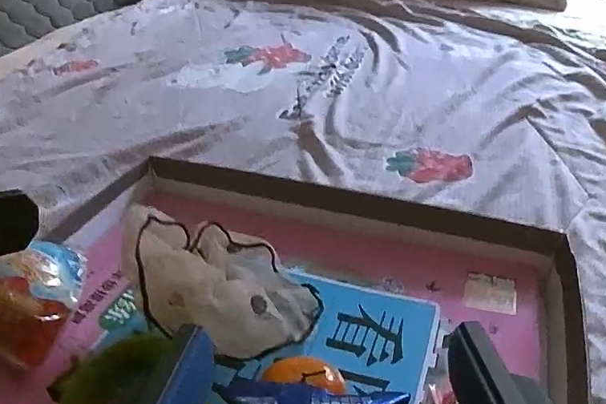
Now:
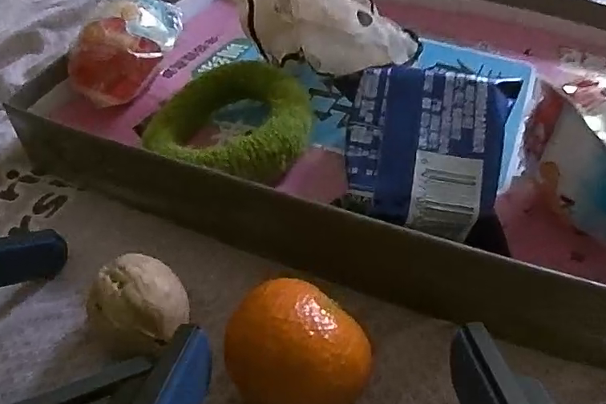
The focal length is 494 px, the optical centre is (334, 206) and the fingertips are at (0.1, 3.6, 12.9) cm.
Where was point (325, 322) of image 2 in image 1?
out of view
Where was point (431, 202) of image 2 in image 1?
out of view
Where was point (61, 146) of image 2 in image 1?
out of view
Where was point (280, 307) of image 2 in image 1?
out of view
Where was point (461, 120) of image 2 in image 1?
out of view
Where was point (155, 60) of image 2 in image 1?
[61, 320]
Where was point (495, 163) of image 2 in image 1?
out of view
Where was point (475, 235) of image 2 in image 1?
out of view
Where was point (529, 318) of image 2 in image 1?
out of view
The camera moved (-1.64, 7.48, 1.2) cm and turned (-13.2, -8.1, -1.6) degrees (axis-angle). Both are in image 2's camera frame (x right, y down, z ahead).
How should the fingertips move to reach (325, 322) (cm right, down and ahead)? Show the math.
In image 1: out of view, so can't triangulate
Depth ≈ 12.0 cm
Right of the camera = (x − centre x) × depth / focal length = (325 − 334) × 12.0 / 494 = -0.2 cm
Down from the camera = (y − centre y) × depth / focal length = (322 − 206) × 12.0 / 494 = 2.8 cm
From the fingertips = (right, down, depth) − fingertips = (-0.2, 2.8, 12.0) − (0.1, 3.6, 12.9) = (-0.3, -0.8, -0.9) cm
Would the fingertips close on that exact spot? yes
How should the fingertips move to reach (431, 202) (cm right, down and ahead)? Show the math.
In image 1: out of view, so can't triangulate
Depth ≈ 14.7 cm
Right of the camera = (x − centre x) × depth / focal length = (431 − 334) × 14.7 / 494 = 2.9 cm
Down from the camera = (y − centre y) × depth / focal length = (202 − 206) × 14.7 / 494 = -0.1 cm
From the fingertips = (right, down, depth) − fingertips = (2.9, -0.1, 14.7) − (0.1, 3.6, 12.9) = (2.8, -3.7, 1.8) cm
Would the fingertips close on that exact spot? no
